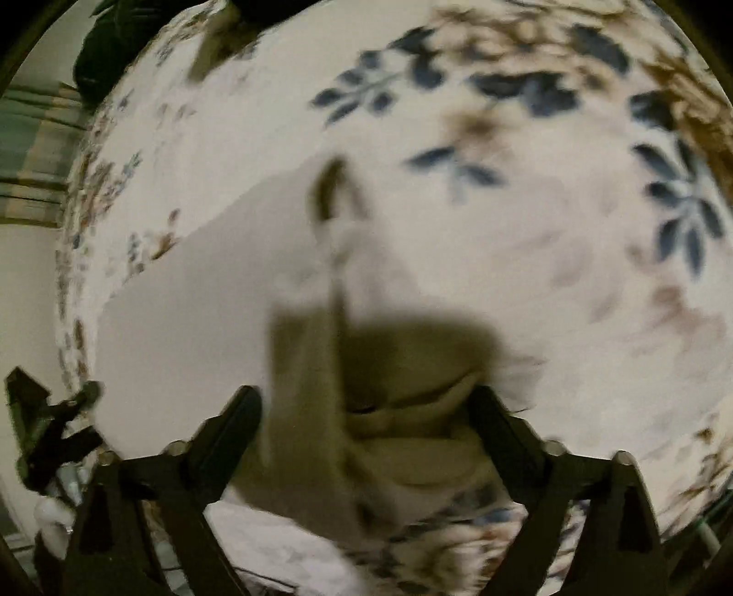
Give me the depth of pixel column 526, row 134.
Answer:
Maybe 9.5 centimeters.
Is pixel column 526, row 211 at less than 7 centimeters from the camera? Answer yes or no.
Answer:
No
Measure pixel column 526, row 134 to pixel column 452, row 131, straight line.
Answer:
3.6 centimeters
